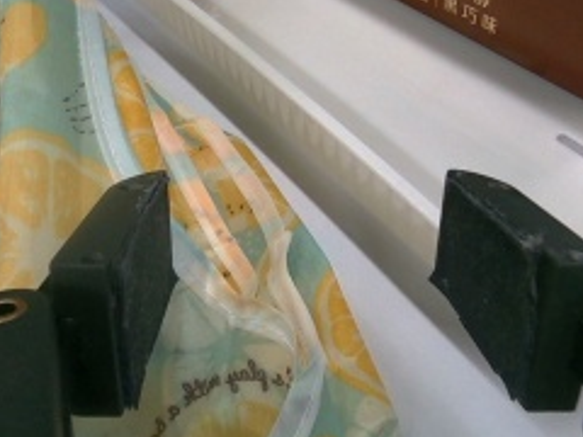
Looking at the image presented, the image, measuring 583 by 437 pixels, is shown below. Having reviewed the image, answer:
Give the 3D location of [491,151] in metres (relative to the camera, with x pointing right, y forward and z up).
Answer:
(0.071, 0.189, 0.024)

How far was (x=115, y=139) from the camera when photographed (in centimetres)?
11.7

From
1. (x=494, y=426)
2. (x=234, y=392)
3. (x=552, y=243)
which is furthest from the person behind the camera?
(x=494, y=426)

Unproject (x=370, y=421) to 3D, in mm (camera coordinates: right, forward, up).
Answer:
(21, 145, -55)

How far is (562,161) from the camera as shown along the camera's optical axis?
18.3 cm

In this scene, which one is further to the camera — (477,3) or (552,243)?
(477,3)

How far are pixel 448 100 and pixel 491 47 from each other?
0.029m

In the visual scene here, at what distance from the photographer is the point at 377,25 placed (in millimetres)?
226

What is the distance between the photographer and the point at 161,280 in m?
0.090

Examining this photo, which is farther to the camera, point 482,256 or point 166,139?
point 166,139

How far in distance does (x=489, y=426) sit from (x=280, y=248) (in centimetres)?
7.7

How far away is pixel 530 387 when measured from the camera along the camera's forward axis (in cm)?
8.2

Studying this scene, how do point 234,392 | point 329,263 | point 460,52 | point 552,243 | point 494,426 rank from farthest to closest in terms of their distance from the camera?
1. point 460,52
2. point 329,263
3. point 494,426
4. point 234,392
5. point 552,243

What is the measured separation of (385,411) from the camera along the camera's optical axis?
0.148m

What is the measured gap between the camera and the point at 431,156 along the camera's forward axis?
0.632 feet

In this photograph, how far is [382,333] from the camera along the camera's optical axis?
169 mm

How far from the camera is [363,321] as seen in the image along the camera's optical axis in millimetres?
172

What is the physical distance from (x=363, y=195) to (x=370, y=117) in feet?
0.141

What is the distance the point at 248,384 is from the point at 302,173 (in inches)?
3.72

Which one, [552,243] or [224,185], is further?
[224,185]

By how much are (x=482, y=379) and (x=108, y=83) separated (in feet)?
0.432

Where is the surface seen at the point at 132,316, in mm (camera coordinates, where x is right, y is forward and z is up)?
(-22, 73, -14)

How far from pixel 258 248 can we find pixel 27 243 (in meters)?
0.081
